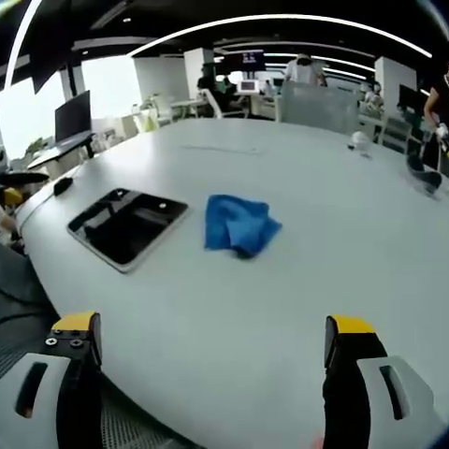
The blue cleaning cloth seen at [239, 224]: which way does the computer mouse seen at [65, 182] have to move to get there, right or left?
Right
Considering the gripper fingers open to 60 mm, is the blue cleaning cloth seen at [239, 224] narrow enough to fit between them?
No
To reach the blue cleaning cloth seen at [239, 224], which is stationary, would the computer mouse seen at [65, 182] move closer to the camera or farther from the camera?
Closer
